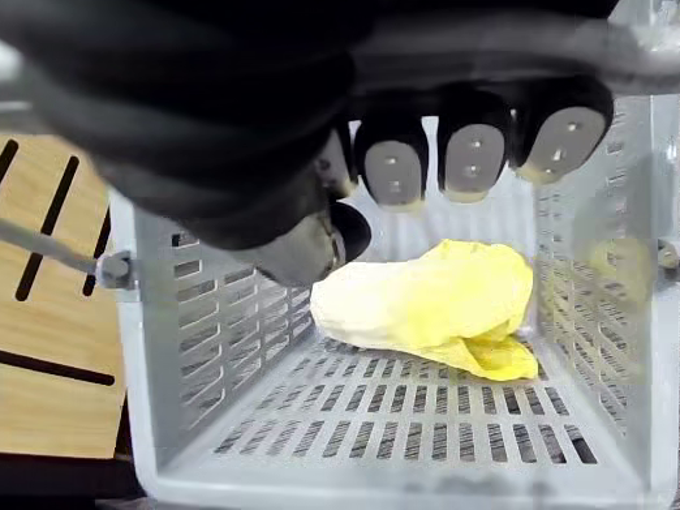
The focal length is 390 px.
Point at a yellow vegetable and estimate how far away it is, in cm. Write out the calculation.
Pixel: (450, 307)
Edge pixels: (313, 292), (523, 315)
Size in pixels = √((523 − 313)² + (315 − 292)²) = 211 px
Physical size ≈ 17.2 cm
Depth = focal length × physical size / size in pixels = 390 × 17.2 / 211 = 31.8 cm
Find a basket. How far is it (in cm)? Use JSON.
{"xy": [258, 412], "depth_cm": 25.7}
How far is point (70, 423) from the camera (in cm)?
62.7
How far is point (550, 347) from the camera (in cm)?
29.2
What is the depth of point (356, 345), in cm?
32.6
